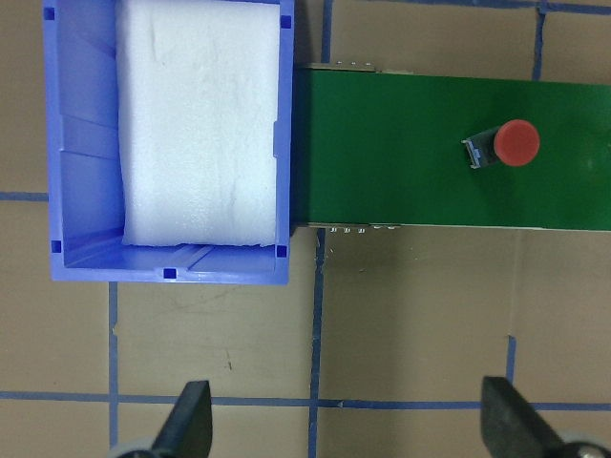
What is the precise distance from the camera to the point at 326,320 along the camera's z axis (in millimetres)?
528

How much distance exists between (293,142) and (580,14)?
1.220 ft

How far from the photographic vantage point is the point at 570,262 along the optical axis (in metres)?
0.532

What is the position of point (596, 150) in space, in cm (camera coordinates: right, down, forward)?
(29.2, -8.2, 44.8)

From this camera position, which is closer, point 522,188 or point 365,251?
point 522,188

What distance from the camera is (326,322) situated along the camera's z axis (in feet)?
1.733

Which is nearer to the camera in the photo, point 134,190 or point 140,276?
point 140,276

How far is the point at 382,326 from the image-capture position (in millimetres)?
531

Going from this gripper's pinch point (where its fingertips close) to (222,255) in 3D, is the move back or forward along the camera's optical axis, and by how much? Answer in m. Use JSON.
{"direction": "forward", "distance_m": 0.284}

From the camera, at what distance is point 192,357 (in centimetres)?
52.7

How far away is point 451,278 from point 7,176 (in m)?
0.525

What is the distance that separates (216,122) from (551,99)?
1.114 ft

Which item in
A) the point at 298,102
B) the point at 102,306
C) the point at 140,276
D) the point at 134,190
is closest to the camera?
the point at 140,276

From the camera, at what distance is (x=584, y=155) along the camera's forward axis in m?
0.447

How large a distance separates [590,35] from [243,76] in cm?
40.0

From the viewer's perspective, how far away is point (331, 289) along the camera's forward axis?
0.525 metres

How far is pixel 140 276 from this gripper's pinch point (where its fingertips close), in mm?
263

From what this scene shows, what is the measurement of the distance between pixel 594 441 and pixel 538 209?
1.087 feet

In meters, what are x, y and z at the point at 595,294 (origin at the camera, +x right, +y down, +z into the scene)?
(0.349, 0.077, 0.537)

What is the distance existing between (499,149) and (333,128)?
0.153 m

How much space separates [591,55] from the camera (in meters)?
0.509

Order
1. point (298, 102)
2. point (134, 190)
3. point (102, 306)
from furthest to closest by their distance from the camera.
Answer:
point (102, 306) > point (134, 190) > point (298, 102)

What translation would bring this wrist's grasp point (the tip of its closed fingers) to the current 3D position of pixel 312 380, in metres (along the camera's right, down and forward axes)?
(-0.007, 0.123, 0.374)

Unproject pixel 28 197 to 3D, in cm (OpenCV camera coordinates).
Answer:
(-31.8, -3.7, 50.1)

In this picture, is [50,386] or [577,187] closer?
[577,187]

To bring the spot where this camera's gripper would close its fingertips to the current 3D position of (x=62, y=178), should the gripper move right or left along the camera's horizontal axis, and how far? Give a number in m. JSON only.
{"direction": "left", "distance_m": 0.216}

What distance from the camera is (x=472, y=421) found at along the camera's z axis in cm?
54.6
